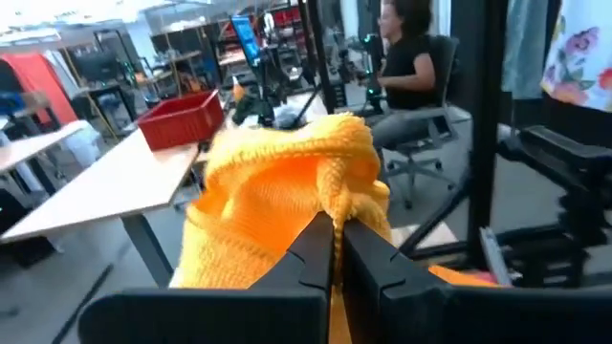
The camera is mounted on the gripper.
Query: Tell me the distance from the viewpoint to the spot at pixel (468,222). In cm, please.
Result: The spot at pixel (468,222) sits 64.1 centimeters from the camera.
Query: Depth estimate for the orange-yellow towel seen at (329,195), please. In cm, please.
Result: In this image, the depth of the orange-yellow towel seen at (329,195) is roughly 10.7 centimeters.
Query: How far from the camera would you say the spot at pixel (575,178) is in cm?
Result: Seen from the camera, the spot at pixel (575,178) lies at a depth of 62.6 centimeters.
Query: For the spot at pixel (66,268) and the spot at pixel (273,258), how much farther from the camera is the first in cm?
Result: Along the optical axis, the spot at pixel (66,268) is offset behind the spot at pixel (273,258) by 239.8 centimeters.
